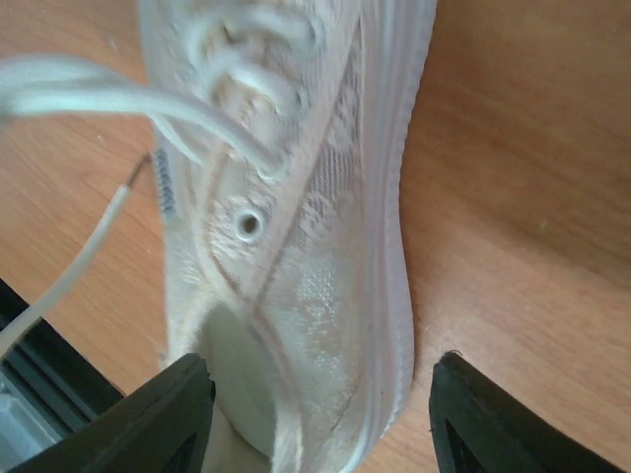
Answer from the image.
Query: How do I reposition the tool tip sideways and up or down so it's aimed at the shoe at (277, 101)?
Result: 1.1 cm left, 6.1 cm up
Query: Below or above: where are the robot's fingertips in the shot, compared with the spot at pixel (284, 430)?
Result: above
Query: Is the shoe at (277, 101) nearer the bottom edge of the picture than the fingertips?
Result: no
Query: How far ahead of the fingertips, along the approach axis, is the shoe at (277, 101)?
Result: 2.6 cm
